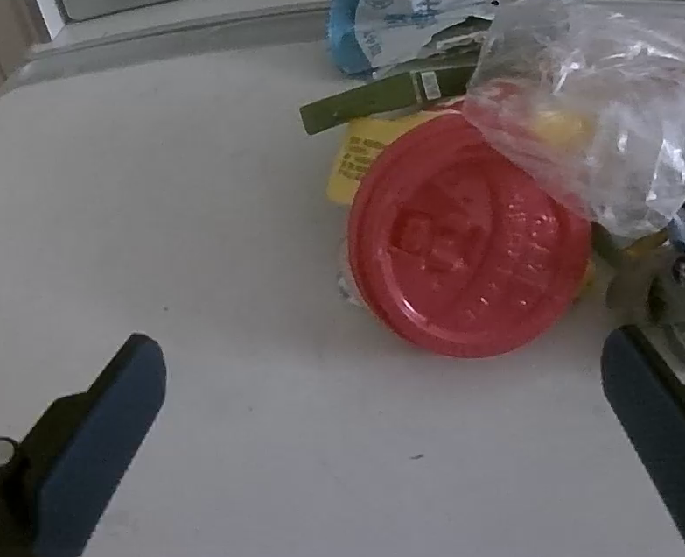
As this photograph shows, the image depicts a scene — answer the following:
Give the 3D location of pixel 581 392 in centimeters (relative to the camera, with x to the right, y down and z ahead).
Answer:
(7.9, 4.1, 16.7)

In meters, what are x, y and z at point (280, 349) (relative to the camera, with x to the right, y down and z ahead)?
(-0.022, 0.026, 0.191)

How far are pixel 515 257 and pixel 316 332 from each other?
7.7 centimetres

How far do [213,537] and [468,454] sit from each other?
8.5 cm

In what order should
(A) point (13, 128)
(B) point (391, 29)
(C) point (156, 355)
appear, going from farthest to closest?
1. (A) point (13, 128)
2. (B) point (391, 29)
3. (C) point (156, 355)

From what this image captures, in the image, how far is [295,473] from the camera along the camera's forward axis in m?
0.17

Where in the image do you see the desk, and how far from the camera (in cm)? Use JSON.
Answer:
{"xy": [208, 492], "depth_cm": 16.4}

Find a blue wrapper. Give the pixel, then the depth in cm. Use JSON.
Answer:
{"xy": [436, 2], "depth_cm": 24.7}

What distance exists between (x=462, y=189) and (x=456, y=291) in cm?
3.1

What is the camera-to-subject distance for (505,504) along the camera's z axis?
0.15m

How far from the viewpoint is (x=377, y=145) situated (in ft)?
0.60

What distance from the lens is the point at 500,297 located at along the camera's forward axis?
0.16 metres

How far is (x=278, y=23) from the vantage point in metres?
0.32

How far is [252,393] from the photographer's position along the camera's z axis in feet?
0.60

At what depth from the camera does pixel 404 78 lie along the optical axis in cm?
16.5

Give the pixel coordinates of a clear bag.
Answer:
(593, 116)

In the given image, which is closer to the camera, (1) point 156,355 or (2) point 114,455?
(2) point 114,455

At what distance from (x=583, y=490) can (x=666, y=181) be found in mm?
98

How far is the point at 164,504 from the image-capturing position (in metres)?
0.16

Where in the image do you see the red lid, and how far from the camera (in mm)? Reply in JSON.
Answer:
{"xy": [466, 240], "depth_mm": 153}

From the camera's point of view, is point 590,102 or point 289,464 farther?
point 289,464
